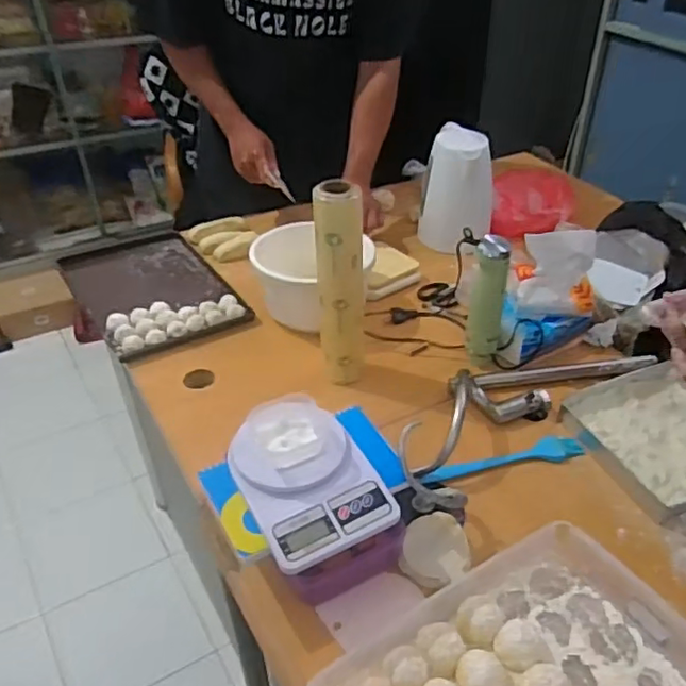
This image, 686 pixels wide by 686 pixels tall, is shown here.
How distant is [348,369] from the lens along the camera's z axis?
105.3cm

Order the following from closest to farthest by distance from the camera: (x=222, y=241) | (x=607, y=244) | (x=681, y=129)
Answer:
(x=607, y=244), (x=222, y=241), (x=681, y=129)

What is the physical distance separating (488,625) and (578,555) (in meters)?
0.144

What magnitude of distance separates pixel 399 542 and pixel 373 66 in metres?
0.979

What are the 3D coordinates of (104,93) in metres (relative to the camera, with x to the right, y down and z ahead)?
(-0.880, -0.925, 2.634)

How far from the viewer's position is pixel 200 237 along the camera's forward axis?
1388mm

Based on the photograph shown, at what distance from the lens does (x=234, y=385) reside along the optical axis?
1063 millimetres

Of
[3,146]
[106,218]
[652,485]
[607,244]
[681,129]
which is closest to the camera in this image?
[652,485]

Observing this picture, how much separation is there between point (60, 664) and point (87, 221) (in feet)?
5.813

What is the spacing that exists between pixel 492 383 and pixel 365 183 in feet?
1.855

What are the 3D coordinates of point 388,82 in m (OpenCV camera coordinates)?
(0.095, -0.511, 1.339)

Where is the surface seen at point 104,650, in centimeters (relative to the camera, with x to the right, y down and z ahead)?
(-53.9, 70.0, 147.7)

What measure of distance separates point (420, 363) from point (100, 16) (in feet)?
6.815

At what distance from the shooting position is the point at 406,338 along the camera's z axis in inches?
44.66

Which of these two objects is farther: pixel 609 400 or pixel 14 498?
pixel 14 498

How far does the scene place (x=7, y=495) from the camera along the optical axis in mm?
1872

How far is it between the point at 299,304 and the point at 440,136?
0.470 metres

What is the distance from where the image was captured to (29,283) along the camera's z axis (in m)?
2.631

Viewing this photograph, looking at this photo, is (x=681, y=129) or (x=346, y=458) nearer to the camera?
(x=346, y=458)

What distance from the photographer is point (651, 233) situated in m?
1.274

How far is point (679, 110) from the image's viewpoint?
2115 millimetres

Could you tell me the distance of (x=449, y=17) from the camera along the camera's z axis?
2.364 metres

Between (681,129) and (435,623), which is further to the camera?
(681,129)
